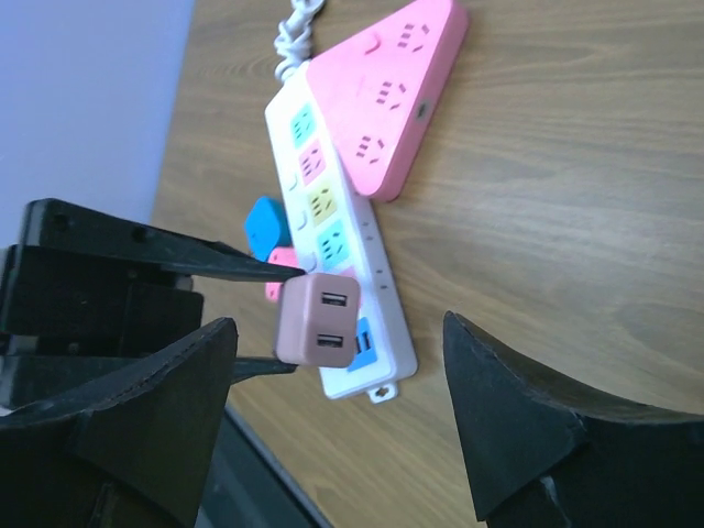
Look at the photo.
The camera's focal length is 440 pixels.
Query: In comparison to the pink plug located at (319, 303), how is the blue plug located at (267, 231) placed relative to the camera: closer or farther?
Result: farther
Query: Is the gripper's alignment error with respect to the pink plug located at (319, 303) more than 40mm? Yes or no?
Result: no
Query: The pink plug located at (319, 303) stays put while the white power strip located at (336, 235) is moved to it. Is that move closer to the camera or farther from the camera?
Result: closer
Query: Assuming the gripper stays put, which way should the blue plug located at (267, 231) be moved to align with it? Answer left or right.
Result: right
